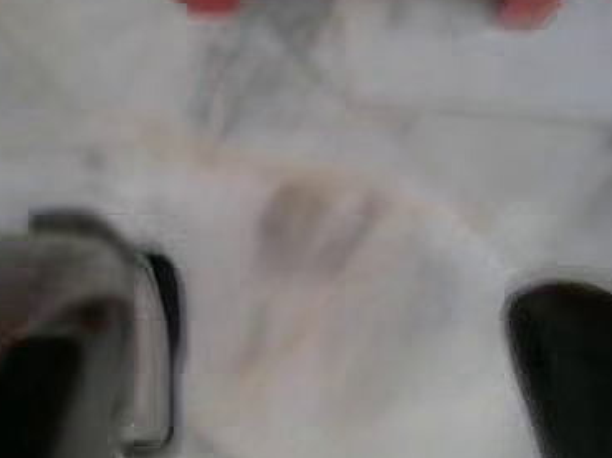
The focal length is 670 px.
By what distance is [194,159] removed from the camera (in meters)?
0.604

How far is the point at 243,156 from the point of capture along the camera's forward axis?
610mm

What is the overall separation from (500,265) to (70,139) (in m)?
0.409

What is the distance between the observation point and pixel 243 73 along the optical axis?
605 millimetres

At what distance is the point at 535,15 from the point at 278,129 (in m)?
0.238

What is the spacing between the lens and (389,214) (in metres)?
0.627

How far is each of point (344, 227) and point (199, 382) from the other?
19.8cm

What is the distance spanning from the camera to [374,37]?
0.615 meters

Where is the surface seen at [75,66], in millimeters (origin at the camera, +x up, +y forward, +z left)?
(142, 584, 203)

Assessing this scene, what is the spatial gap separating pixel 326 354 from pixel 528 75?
1.018 ft

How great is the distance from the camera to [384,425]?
63.4 cm

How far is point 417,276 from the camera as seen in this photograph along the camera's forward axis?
633mm

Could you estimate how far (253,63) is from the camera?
1.986 ft

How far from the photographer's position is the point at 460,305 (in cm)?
63.8

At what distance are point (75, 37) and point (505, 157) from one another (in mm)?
399

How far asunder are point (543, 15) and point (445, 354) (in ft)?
1.019

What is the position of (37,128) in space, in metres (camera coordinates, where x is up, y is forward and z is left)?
(0.090, 0.583, 0.239)

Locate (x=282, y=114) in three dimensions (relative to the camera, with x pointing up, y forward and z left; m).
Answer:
(0.101, 0.611, 0.023)
